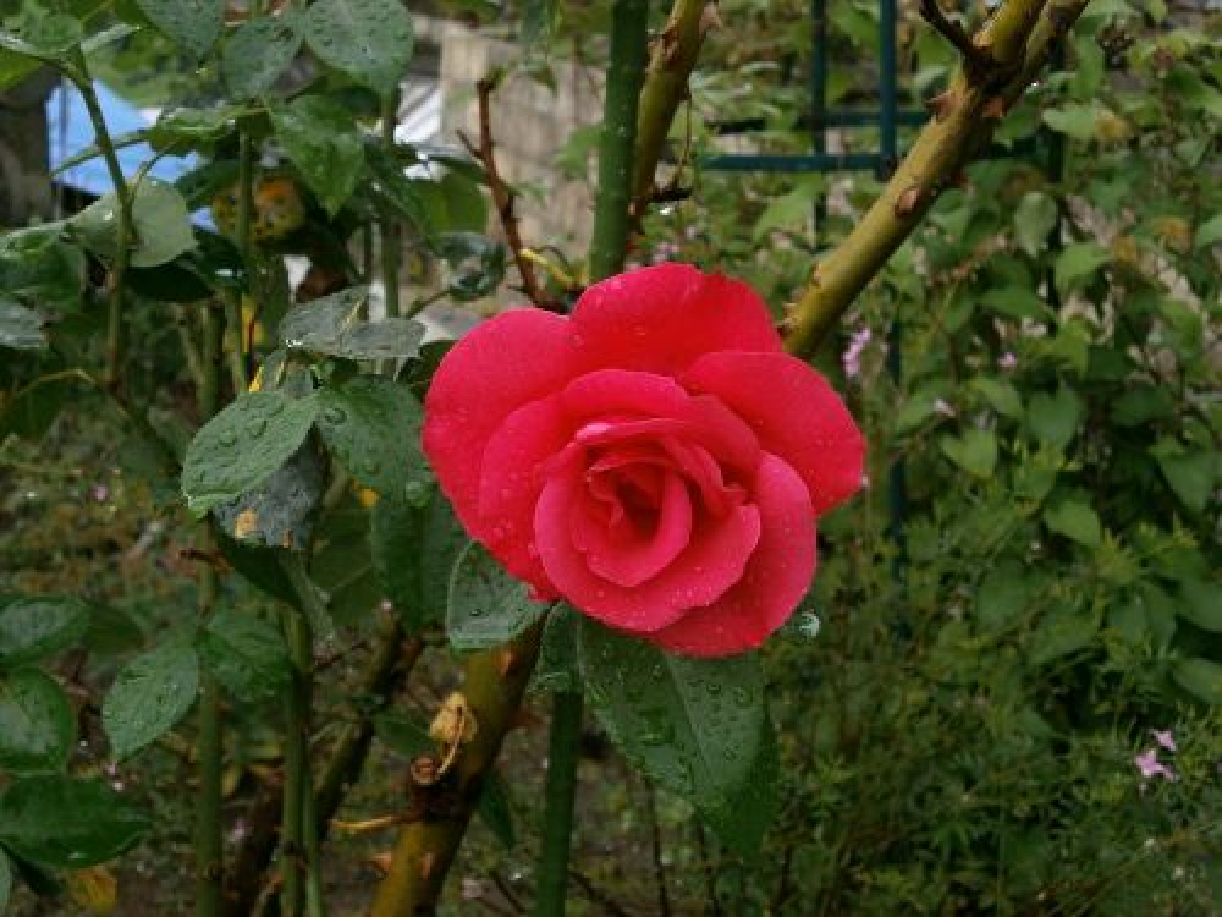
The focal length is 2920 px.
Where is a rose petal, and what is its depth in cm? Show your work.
Position in the image: (490, 394)
Edge pixels: (438, 480), (543, 311)
Span in pixels = sqrt((543 - 438)**2 + (480 - 311)**2) = 199 px
Actual span ~ 4.3 cm
Distance = focal length * actual span / span in pixels = 2920 * 4.3 / 199 = 63.1 cm
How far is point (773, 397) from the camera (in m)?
0.618
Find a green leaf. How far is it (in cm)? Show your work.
Position in the image: (690, 727)
Edge pixels: (582, 619), (773, 813)
Span in pixels = sqrt((773 - 582)**2 + (813 - 619)**2) = 272 px
Actual span ~ 6.0 cm
Distance = focal length * actual span / span in pixels = 2920 * 6.0 / 272 = 64.4 cm
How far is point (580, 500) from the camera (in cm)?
61.5
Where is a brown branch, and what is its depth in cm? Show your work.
Position in the image: (504, 199)
Edge pixels: (475, 84), (538, 306)
Span in pixels = sqrt((538 - 475)**2 + (306 - 84)**2) = 231 px
Actual span ~ 6.4 cm
Distance = focal length * actual span / span in pixels = 2920 * 6.4 / 231 = 80.9 cm
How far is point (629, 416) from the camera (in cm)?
61.3
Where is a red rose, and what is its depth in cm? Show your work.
Position in the image: (646, 456)
Edge pixels: (441, 372), (812, 524)
Span in pixels = sqrt((812 - 441)**2 + (524 - 372)**2) = 401 px
Actual span ~ 8.5 cm
Distance = focal length * actual span / span in pixels = 2920 * 8.5 / 401 = 61.9 cm
